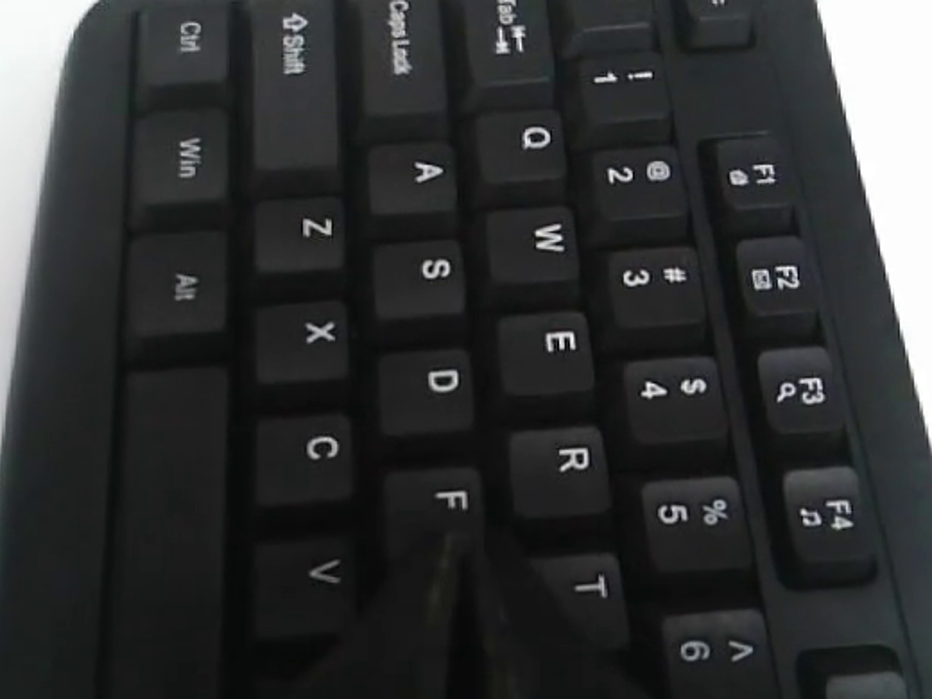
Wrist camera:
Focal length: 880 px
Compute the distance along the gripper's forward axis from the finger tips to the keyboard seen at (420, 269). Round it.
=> Around 0.04 meters
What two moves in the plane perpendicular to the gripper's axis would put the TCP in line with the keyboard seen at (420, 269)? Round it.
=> Left by 0.01 meters; up by 0.04 meters
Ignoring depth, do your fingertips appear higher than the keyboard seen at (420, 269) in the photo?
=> No
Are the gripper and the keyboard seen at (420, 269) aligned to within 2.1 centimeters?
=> No
